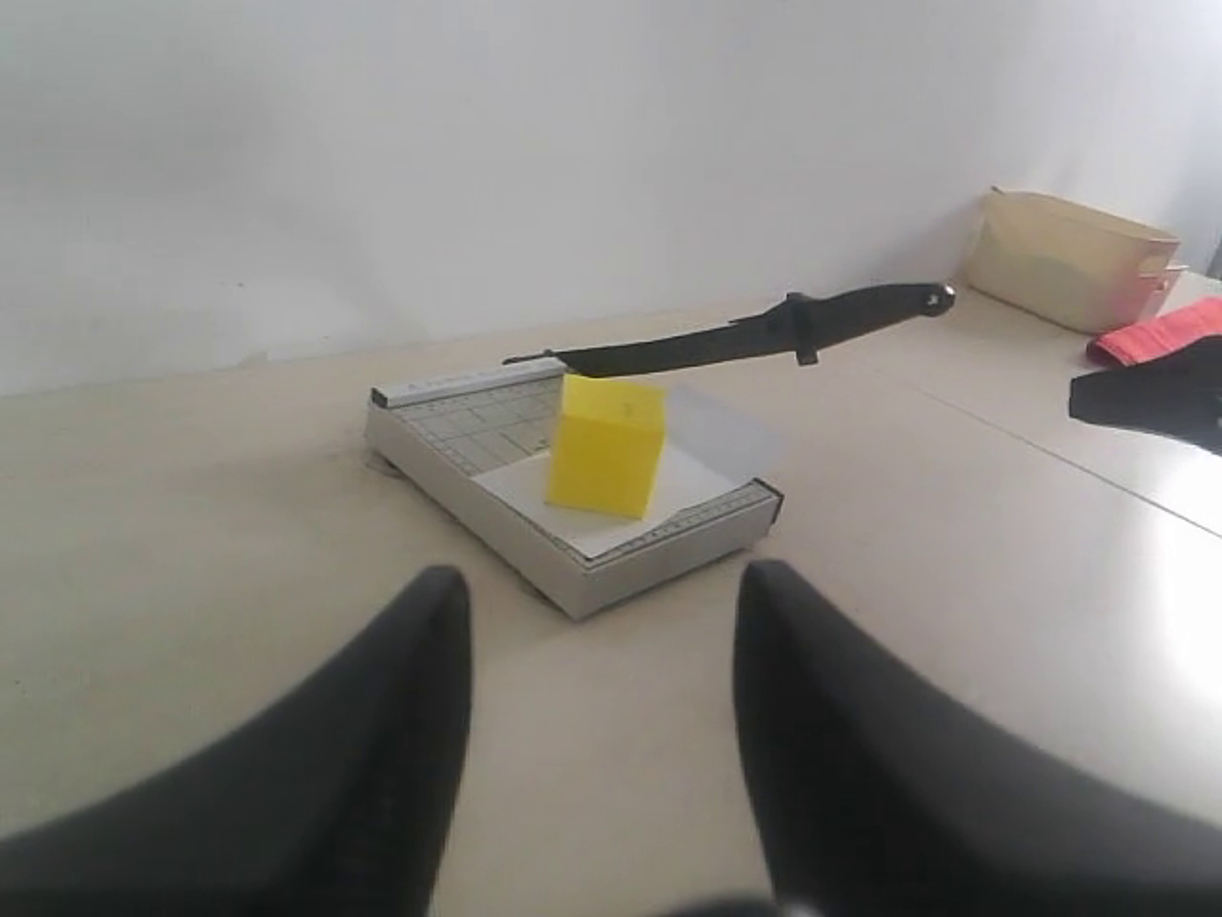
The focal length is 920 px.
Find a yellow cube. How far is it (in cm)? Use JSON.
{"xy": [608, 438], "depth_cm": 52.3}
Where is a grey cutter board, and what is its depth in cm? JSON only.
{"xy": [451, 428], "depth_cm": 60.2}
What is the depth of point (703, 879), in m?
0.38
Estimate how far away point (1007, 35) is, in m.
1.20
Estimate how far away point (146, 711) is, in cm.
40.3
